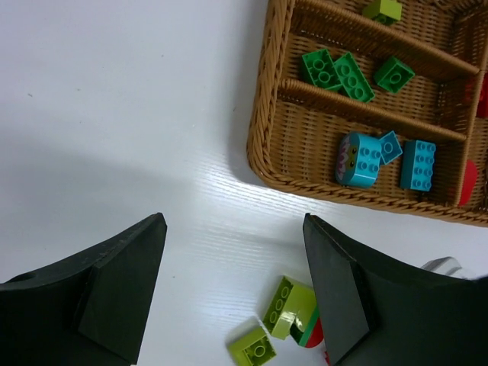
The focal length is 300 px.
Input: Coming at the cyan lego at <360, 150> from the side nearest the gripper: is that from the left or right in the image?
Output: Left.
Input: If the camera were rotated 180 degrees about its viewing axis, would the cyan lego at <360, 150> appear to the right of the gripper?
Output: No.
